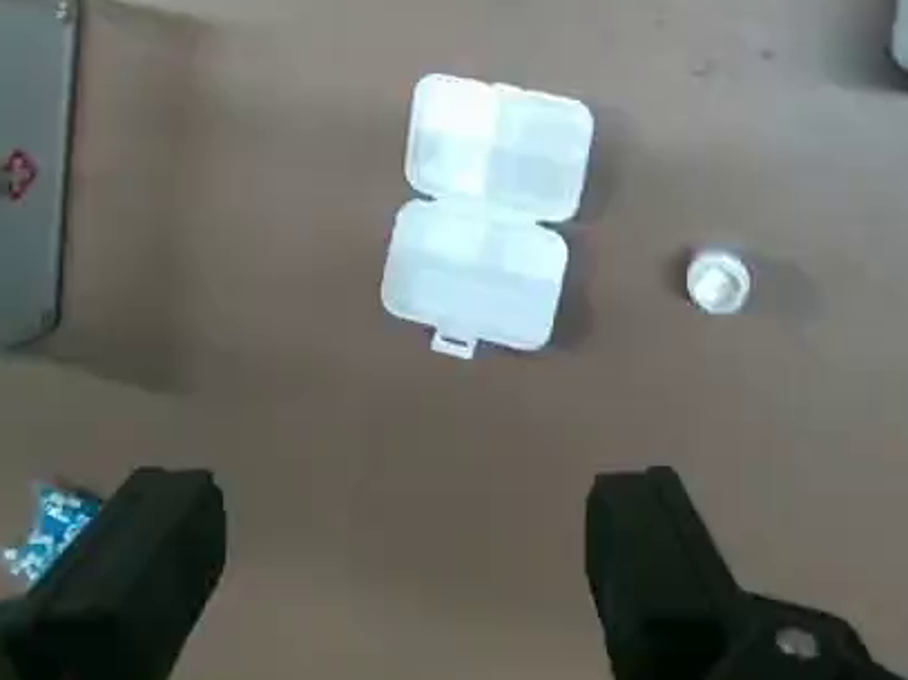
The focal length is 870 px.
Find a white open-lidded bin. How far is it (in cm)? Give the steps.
Pixel: (496, 152)
Opposite edges: (463, 355), (508, 84)
Size in pixels = √((508 - 463)² + (355 - 84)²) = 275 px
Actual size ≈ 16.4 cm
Distance = focal length × actual size / size in pixels = 870 × 16.4 / 275 = 51.9 cm
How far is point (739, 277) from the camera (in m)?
0.47
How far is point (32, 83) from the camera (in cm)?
56.2
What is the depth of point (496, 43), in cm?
52.8
